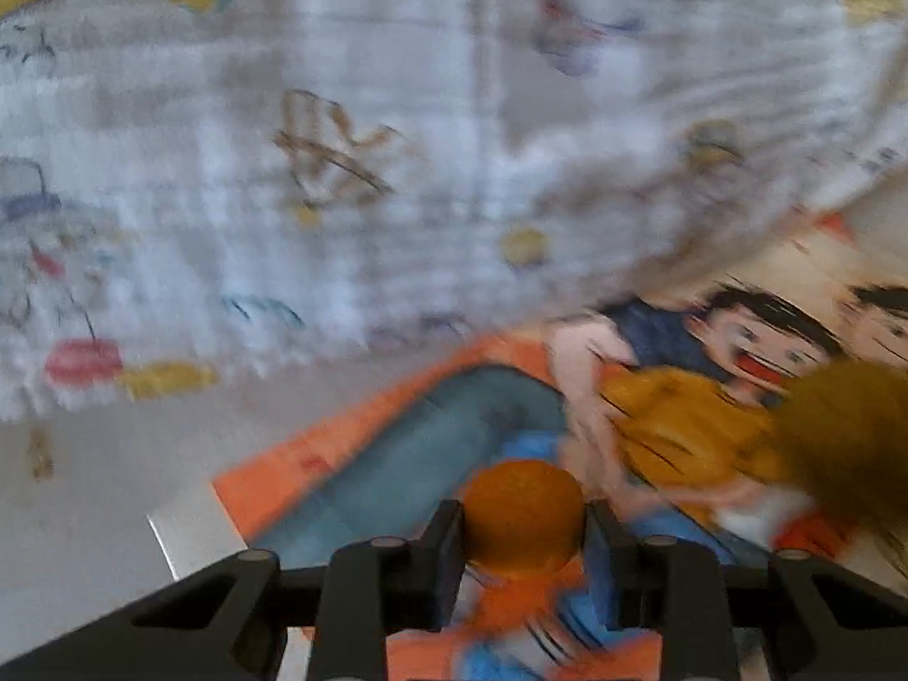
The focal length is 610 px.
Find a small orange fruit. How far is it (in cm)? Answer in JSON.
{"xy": [520, 505], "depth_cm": 14.0}
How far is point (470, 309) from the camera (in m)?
0.19
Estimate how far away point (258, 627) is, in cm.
7.5
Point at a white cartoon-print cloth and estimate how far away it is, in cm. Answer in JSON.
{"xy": [219, 90], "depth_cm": 11.1}
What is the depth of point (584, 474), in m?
0.19
